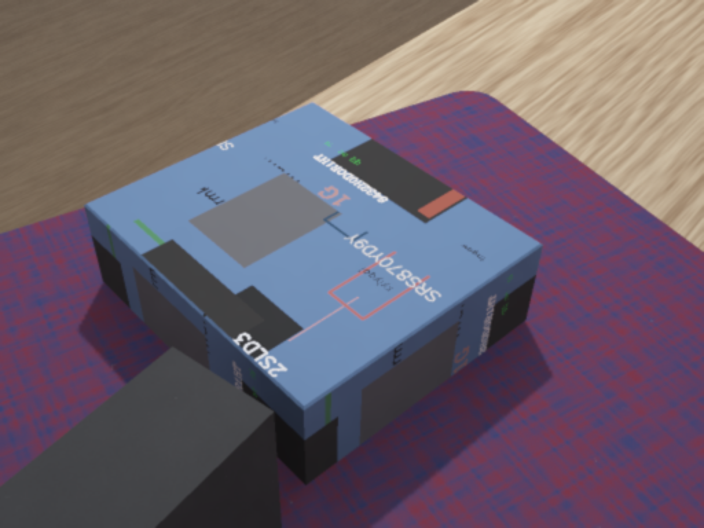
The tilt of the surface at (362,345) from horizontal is 0 degrees.
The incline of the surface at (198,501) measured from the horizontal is 90 degrees.
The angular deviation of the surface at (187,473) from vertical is 90 degrees.
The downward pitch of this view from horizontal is 42 degrees.
